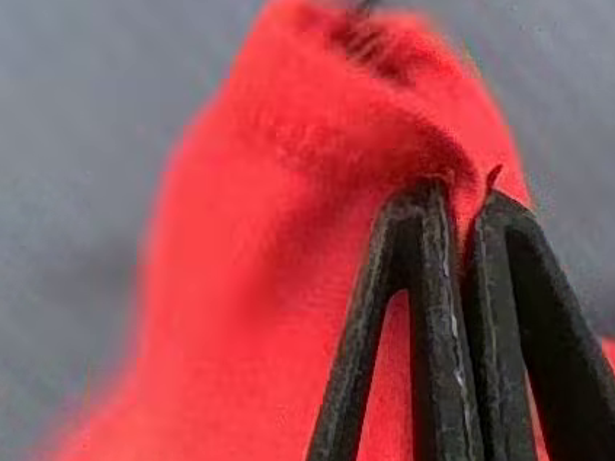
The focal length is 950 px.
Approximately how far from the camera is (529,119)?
0.660ft

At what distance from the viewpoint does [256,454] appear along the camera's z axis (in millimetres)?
164

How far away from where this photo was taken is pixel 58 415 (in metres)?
0.187

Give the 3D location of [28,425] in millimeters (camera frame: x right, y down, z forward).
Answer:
(-54, 38, 186)

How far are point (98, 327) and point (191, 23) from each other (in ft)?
0.208

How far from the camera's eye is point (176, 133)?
0.631ft

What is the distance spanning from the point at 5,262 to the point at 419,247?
0.105 m

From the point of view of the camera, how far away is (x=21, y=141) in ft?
0.619

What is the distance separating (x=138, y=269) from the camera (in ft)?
0.633

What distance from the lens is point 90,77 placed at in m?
0.191

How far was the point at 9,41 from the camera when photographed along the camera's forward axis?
0.622 feet

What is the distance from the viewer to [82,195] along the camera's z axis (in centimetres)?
19.0

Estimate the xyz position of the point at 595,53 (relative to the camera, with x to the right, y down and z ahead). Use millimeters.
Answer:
(63, -39, 203)

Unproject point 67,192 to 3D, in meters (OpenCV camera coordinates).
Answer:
(-0.047, -0.007, 0.189)
